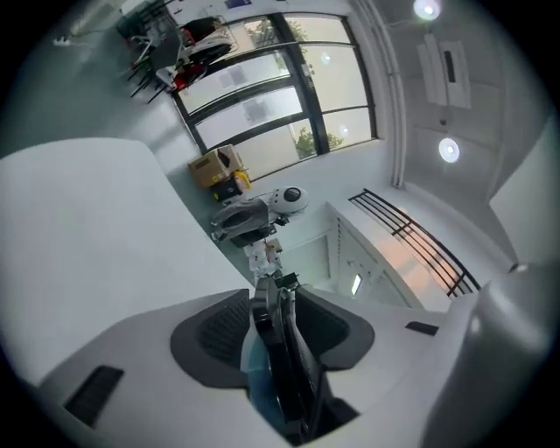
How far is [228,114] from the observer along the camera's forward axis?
2112mm

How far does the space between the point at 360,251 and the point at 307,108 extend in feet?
11.911

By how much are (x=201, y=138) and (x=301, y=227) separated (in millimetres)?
3338

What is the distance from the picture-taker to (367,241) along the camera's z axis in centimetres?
224.0

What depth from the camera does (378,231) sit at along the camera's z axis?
2222mm

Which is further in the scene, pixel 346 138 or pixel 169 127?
pixel 346 138

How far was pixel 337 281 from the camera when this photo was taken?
608.4 cm

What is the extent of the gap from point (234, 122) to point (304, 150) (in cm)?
168.5

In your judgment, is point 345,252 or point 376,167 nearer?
point 376,167

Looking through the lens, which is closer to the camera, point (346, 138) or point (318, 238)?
point (346, 138)

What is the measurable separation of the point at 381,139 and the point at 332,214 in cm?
270.4

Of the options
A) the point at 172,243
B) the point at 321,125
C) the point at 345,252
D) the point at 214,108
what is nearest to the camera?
the point at 172,243

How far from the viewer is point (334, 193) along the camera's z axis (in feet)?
11.056

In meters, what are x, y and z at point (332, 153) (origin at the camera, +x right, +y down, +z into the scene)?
(1.305, -1.682, 2.778)

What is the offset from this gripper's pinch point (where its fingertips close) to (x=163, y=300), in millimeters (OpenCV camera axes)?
(-216, 87, 67)

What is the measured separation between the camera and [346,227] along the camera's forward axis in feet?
11.234

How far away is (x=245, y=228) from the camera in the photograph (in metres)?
1.731

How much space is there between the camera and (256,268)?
2.870 meters

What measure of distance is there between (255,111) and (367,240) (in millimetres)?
3396

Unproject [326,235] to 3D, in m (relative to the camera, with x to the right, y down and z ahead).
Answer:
(1.678, 0.385, 4.273)

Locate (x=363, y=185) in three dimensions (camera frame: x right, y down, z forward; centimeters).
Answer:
(254.0, -113.1, 339.2)

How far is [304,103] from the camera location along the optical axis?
7.352 feet

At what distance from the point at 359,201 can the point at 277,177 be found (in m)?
2.326

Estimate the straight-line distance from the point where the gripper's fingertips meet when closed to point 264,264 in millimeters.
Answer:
2909

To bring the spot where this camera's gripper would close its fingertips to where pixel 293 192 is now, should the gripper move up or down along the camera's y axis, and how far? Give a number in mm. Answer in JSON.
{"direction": "up", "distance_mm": 396}

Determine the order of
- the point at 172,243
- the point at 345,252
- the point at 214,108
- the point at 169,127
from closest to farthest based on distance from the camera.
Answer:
1. the point at 172,243
2. the point at 169,127
3. the point at 214,108
4. the point at 345,252

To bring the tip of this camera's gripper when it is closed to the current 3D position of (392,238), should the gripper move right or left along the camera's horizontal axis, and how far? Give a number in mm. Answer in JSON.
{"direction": "right", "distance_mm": 2134}
